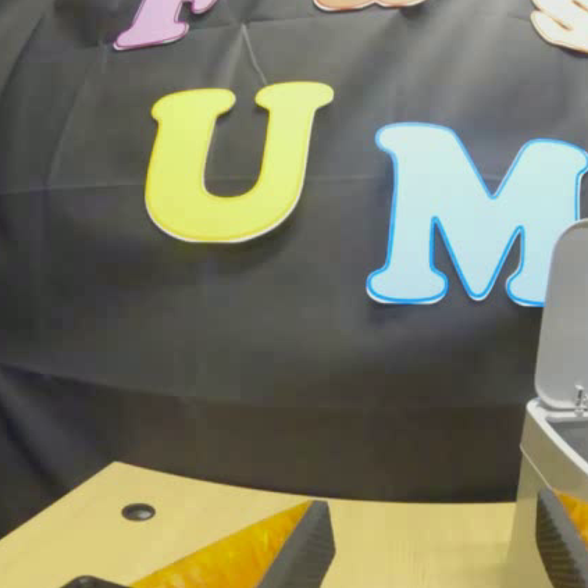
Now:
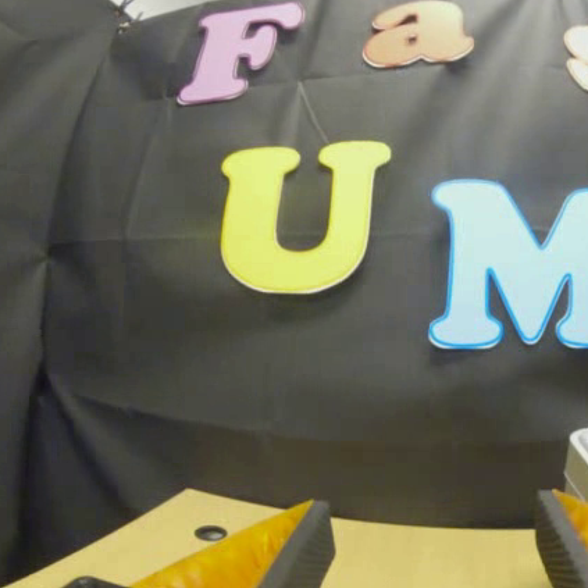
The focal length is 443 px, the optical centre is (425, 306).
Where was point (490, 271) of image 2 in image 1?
[435, 220]
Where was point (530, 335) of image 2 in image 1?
[477, 291]
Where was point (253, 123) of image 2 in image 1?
[191, 66]
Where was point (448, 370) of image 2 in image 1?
[387, 328]
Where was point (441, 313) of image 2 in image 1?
[381, 264]
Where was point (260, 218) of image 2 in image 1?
[188, 162]
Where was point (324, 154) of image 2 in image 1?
[261, 95]
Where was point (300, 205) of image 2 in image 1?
[232, 147]
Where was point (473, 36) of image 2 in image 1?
out of view
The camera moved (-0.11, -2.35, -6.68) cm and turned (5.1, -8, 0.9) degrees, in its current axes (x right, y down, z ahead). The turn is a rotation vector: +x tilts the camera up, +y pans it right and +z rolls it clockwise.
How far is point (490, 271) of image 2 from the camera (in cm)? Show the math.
Match in image 1: (435, 220)
Lens distortion: too large to triangulate
Depth ≈ 80.9 cm
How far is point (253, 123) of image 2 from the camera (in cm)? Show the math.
Match in image 1: (191, 66)
Lens distortion: too large to triangulate
Depth ≈ 85.7 cm
